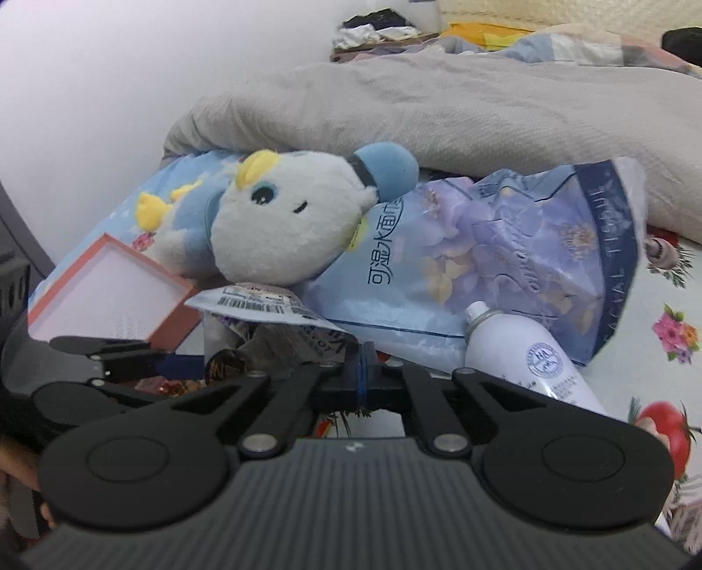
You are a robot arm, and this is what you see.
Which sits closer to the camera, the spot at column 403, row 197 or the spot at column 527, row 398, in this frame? spot at column 527, row 398
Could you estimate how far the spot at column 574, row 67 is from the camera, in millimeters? 435
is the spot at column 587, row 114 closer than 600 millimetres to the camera yes
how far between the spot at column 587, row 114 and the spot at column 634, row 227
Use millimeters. 245
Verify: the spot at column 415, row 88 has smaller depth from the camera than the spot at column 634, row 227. no
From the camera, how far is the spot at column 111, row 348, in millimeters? 175
